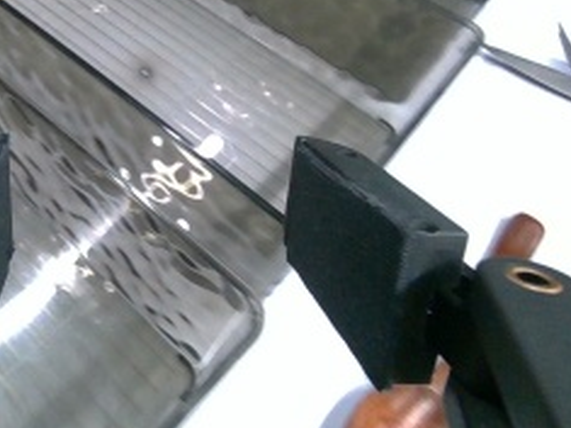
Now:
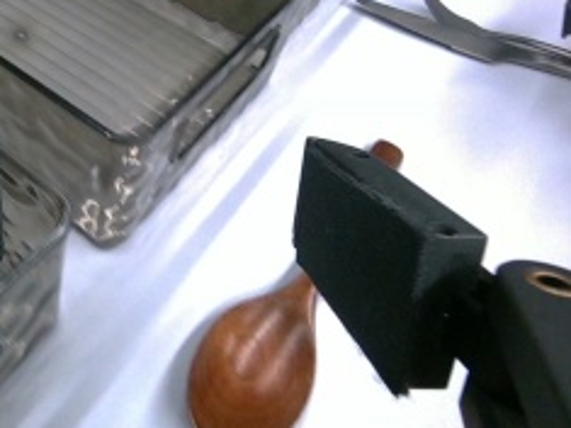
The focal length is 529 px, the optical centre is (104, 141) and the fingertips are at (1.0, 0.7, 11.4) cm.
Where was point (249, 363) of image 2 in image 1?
out of view
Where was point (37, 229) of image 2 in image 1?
[209, 313]
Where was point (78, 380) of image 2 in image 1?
out of view
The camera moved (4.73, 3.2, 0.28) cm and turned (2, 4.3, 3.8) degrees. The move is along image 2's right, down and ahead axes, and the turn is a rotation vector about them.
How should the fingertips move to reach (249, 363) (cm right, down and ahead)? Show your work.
Same point in image 1: out of view, so can't triangulate
Estimated depth ≈ 18.5 cm
Right of the camera = (x - centre x) * depth / focal length = (249 - 104) * 18.5 / 529 = 5.1 cm
Down from the camera = (y - centre y) * depth / focal length = (363 - 141) * 18.5 / 529 = 7.8 cm
Offset = (right, down, depth) - fingertips = (5.1, 7.8, 18.5) - (1.0, 0.7, 11.4) = (4.1, 7.1, 7.1) cm
Would closing now pinch that exact spot? no
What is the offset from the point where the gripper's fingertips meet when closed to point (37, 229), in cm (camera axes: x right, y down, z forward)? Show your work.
Same point in image 1: (209, 313)
Lens distortion: small
Without the rotation = (209, 313) rotated by (-2, -4.3, -3.8) degrees = (181, 325)
Parallax in x = 181 - 37 = 144 px
Pixels from centre = 181 - 104 = 77 px
Depth = (focal length * move right - pixels from centre * move ahead) / parallax = (529 * 4.73 - 77 * 0.28) / 144 = (2502.17 - 21.56) / 144 = 2480.61 / 144 = 17.2 cm
Right of the camera = (x - centre x) * depth / focal length = (37 - 104) * 17.2 / 529 = -2.2 cm
Down from the camera = (y - centre y) * depth / focal length = (229 - 141) * 17.2 / 529 = 2.9 cm
Offset = (right, down, depth) - fingertips = (-2.2, 2.9, 17.2) - (1.0, 0.7, 11.4) = (-3.2, 2.2, 5.8) cm
Would closing now pinch that exact spot? no
